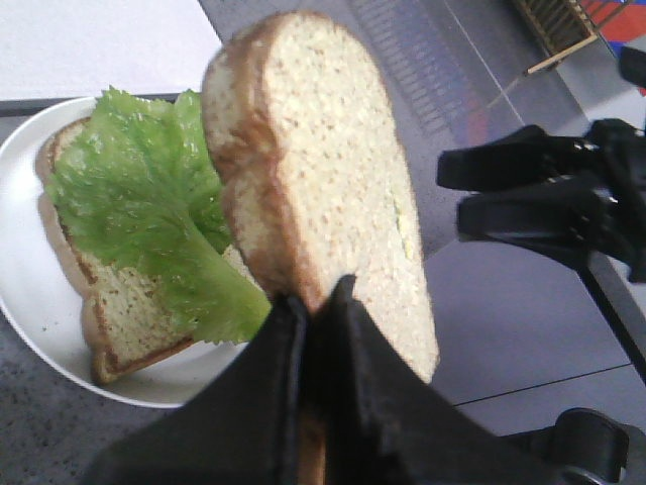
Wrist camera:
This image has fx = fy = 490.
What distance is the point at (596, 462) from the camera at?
Along the camera's viewing axis, the point at (596, 462) is 43.0 centimeters out.

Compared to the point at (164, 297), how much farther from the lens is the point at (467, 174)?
The point at (467, 174) is more remote from the camera than the point at (164, 297) by 7.5 centimeters.

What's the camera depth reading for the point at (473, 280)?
The point at (473, 280) is at a depth of 102.7 centimeters.

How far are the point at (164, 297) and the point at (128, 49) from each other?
As the crow flies, the point at (164, 297) to the point at (128, 49) is 18.6 centimeters.

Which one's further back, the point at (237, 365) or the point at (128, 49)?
Comparing how far the point at (237, 365) and the point at (128, 49) are from the camera, the farther is the point at (128, 49).

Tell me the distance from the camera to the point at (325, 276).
Looking through the camera, the point at (325, 276) is about 11.9 centimeters away.

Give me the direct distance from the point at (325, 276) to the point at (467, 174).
The actual distance between the point at (325, 276) and the point at (467, 174) is close to 23.6 centimeters.

